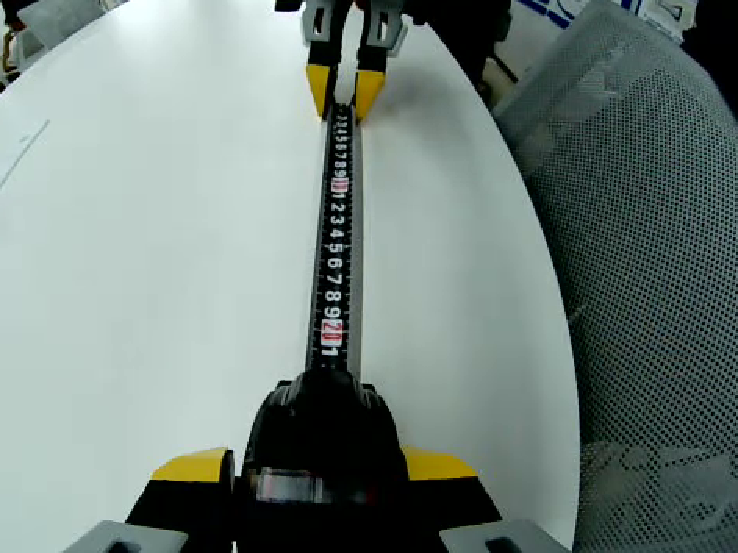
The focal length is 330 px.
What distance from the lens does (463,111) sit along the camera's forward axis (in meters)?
0.301

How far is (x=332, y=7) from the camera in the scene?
21.0 centimetres

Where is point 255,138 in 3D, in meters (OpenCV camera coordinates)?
(-0.090, -0.115, 0.246)

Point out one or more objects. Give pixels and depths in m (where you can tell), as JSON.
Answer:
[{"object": "blade", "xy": [336, 238], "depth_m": 0.193}, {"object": "grey mesh chair", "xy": [677, 299]}, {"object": "black tape measure case", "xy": [318, 486], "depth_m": 0.068}]

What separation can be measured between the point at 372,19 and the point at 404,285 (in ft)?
0.700

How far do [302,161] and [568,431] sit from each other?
257 millimetres

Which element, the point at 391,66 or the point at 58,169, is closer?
the point at 58,169

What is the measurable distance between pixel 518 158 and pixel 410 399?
28.4cm

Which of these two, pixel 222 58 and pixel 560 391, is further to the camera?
pixel 222 58

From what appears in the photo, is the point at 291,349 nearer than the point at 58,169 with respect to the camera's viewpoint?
Yes

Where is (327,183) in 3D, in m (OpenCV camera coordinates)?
(-0.027, -0.062, 0.215)

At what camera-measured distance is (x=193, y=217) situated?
0.655 feet

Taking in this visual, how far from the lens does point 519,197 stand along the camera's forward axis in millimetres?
245

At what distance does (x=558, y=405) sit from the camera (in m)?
0.165

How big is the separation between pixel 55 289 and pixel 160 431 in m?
0.140

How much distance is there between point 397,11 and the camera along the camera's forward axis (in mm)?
206

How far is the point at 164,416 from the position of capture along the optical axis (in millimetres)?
137

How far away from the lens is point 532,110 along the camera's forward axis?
28.4 cm
